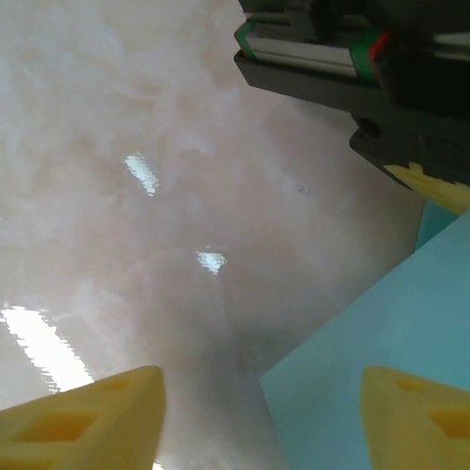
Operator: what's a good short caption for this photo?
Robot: gripper above a shiny marbled surface
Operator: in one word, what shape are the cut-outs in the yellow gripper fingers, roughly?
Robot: angular
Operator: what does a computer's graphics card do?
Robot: it works out the images and video that get shown on the screen.
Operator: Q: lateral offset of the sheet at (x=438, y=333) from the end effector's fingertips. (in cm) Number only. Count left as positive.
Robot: -6.1
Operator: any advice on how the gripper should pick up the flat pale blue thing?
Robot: pinch it gently by an edge
